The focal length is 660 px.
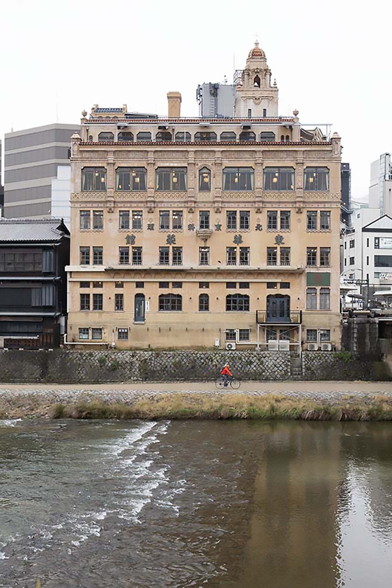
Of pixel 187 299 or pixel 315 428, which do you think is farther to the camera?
pixel 187 299

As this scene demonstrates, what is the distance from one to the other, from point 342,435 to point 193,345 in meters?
25.6

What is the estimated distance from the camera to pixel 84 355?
60.0m

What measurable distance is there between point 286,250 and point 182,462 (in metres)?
35.4

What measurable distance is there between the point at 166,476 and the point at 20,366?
32367mm

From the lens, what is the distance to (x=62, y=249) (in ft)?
221

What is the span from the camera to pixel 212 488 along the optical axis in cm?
2970

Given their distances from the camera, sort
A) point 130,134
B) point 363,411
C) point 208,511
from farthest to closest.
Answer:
1. point 130,134
2. point 363,411
3. point 208,511

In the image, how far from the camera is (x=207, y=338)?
6475 cm

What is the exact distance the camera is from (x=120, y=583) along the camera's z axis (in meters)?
20.5

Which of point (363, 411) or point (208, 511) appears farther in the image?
point (363, 411)

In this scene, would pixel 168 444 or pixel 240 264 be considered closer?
pixel 168 444

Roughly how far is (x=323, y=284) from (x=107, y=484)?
4024 centimetres

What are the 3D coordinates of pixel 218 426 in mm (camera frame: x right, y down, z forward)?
(1455, 8661, 42812)

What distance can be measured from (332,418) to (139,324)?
25.6 metres

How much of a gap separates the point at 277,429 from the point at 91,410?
13.0 metres

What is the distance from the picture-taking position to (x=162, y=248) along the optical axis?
65688mm

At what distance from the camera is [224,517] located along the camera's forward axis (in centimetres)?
2603

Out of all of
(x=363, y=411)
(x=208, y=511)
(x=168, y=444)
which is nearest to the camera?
(x=208, y=511)

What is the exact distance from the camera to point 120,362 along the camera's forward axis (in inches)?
2352

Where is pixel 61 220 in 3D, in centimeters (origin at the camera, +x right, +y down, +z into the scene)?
(-1408, -771, 6844)

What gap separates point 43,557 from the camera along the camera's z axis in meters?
22.2

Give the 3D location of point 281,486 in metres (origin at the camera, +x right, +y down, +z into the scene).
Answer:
(3.93, 8.91, 30.25)
